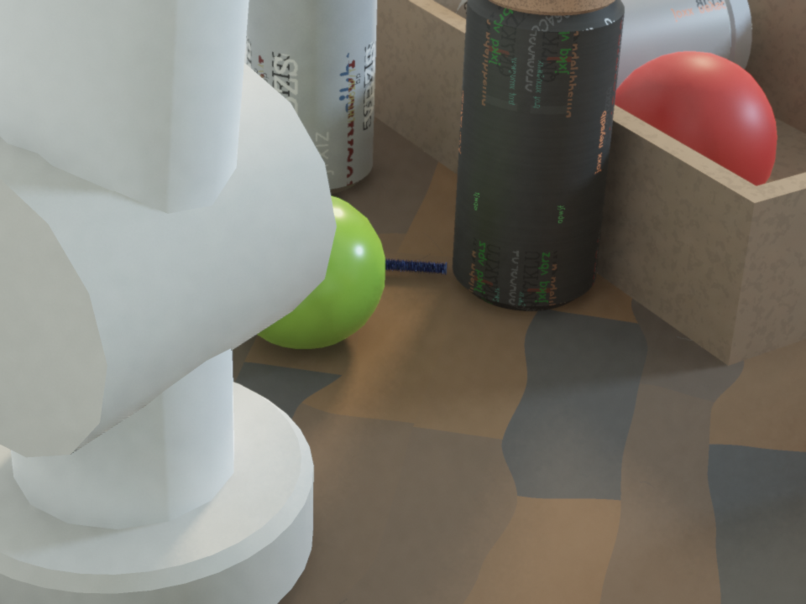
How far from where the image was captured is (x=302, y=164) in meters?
0.491

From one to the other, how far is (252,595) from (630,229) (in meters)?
0.269

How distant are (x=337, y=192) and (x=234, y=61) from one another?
34.0 cm

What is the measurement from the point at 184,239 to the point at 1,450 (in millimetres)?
130

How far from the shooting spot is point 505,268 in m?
0.679

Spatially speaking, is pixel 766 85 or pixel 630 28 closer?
pixel 630 28

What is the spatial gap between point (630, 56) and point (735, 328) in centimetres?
20.0

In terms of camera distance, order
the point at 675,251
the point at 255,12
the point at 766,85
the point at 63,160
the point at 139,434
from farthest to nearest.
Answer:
the point at 766,85
the point at 255,12
the point at 675,251
the point at 139,434
the point at 63,160

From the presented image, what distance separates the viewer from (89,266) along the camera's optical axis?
0.427 m

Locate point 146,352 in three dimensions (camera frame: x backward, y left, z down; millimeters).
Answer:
(-447, 71, 14)

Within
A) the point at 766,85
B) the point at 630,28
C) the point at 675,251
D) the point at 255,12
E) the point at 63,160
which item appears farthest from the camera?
the point at 766,85

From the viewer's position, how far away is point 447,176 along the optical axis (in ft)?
2.646

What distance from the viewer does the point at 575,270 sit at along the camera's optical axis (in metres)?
0.685

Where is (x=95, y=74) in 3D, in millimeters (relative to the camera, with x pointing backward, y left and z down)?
(-421, 80, -60)

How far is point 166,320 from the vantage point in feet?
1.473

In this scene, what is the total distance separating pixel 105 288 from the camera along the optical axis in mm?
429

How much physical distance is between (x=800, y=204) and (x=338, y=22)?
0.228 metres

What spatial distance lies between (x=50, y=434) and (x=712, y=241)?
30.2cm

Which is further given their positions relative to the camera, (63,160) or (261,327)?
(261,327)

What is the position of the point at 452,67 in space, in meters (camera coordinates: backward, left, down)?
(-0.788, -0.024, -0.115)

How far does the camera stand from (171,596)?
48.8 cm

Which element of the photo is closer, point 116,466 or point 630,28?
point 116,466

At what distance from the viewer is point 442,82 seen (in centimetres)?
80.0
